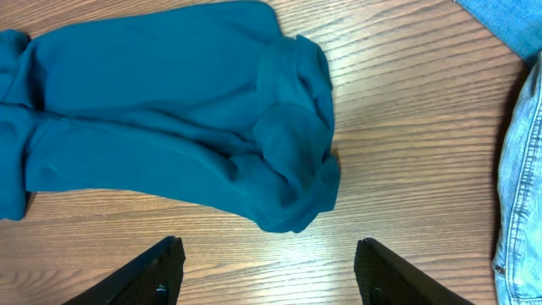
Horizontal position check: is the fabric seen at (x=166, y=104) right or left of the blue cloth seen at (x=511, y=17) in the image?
left
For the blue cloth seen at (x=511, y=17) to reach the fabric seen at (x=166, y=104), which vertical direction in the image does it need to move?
down
